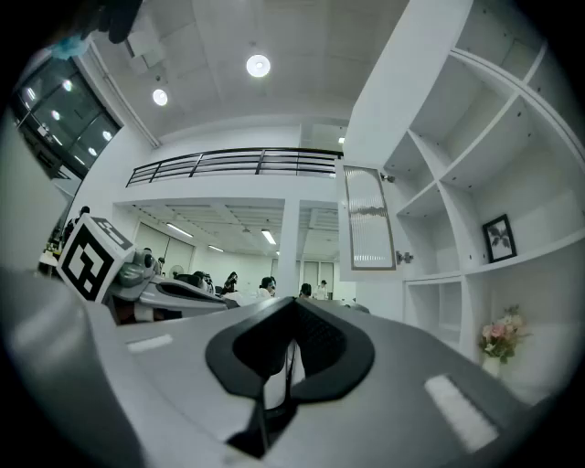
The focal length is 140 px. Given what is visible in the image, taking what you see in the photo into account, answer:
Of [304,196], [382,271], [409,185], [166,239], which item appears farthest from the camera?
[166,239]

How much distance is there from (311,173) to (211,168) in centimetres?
202.3

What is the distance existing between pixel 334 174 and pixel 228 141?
2.798 m

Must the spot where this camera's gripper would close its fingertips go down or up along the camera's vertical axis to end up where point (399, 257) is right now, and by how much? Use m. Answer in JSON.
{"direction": "down", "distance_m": 0.065}

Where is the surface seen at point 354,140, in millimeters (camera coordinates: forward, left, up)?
(1732, -891, 1338)

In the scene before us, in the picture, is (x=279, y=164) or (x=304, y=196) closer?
(x=304, y=196)

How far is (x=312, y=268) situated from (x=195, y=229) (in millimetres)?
5198

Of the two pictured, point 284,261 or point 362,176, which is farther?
point 284,261

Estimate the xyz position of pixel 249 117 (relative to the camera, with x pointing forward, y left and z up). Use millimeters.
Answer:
(2811, 1135, 2859)

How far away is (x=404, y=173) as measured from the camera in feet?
2.203

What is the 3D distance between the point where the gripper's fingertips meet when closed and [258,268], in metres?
5.907

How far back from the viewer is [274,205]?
6.938 feet

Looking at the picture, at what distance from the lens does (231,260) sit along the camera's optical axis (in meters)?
5.626

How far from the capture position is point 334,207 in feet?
6.723

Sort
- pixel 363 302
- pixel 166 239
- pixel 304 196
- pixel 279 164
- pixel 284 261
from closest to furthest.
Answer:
pixel 363 302 → pixel 284 261 → pixel 304 196 → pixel 279 164 → pixel 166 239

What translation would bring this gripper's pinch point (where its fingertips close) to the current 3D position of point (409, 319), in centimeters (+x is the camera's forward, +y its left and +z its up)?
(30.4, -48.9, -31.8)

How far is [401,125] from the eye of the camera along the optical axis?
2.242 ft

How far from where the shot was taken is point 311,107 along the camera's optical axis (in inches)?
101.24

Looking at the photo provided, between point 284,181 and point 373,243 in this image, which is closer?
point 373,243

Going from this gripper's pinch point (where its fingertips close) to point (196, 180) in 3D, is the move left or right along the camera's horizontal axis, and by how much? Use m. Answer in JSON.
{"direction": "left", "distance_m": 1.744}

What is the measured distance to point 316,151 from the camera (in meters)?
2.493

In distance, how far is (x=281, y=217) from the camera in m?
2.907

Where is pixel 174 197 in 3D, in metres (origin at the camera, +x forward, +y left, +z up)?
(2.051, 2.232, 0.607)

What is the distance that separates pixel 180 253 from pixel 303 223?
560.0 cm

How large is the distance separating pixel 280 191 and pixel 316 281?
18.009 ft

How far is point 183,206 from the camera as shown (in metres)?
2.691

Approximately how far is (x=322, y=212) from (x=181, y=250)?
6.103 meters
